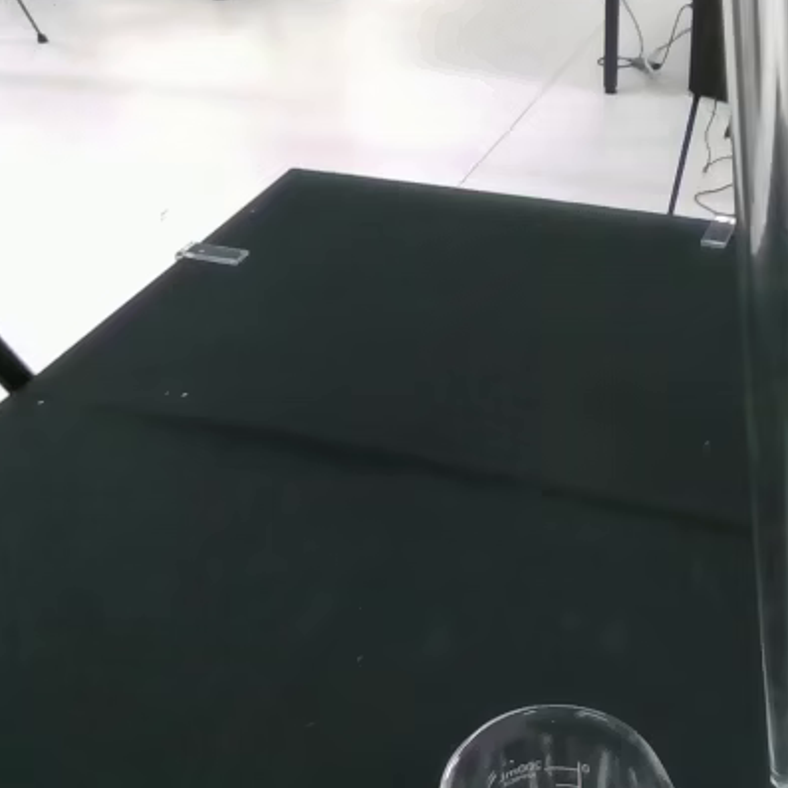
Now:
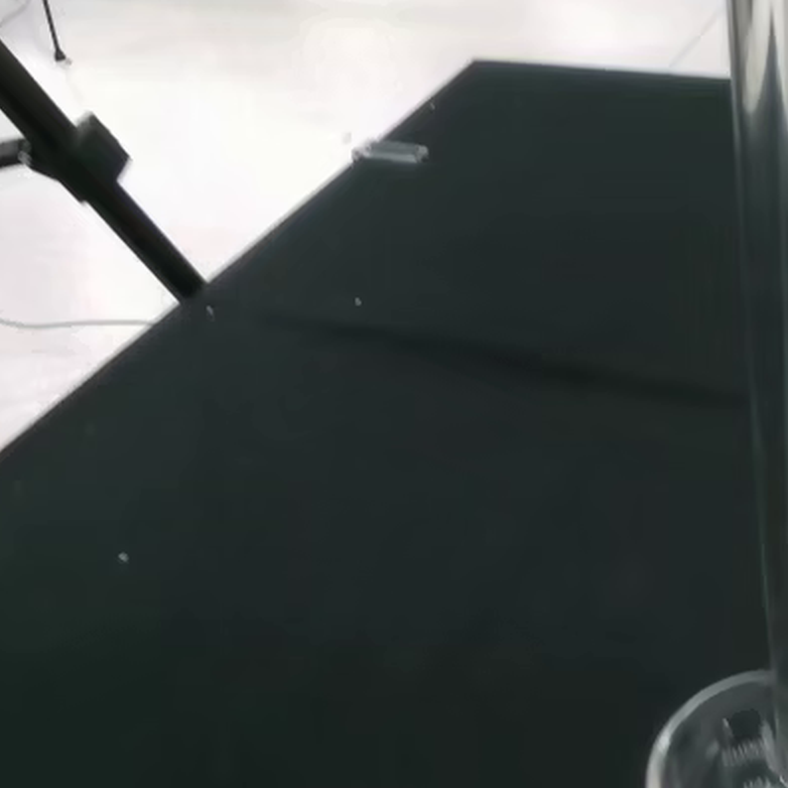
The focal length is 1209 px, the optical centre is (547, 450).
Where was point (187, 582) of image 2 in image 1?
[25, 656]
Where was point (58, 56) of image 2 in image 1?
out of view
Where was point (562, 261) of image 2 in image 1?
[374, 359]
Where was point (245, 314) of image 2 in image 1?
[74, 406]
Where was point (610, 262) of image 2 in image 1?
[417, 362]
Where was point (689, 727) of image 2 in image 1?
[473, 752]
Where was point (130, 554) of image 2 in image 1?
out of view
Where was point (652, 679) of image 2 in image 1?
[450, 726]
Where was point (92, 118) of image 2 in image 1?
out of view
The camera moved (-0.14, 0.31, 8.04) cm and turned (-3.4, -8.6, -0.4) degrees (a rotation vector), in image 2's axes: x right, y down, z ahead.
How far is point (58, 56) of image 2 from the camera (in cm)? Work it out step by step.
Match in image 1: out of view, so can't triangulate
Depth by eye ≈ 300.2 cm
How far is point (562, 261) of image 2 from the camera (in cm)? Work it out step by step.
Match in image 1: (374, 359)
Lens distortion: small
Without the rotation = (374, 359) rotated by (3.4, 8.6, 0.4) degrees = (557, 287)
Disparity in y = 287 − 261 = 26 px
Pixels from centre = 287 − 450 = -163 px
Depth = (focal length × move down − pixels from centre × move ahead) ÷ disparity = (1209 × 0.31 − (-163) × 8.04) ÷ 26 = (374.79 − (-1310.52)) ÷ 26 = 1685.31 ÷ 26 = 64.8 cm
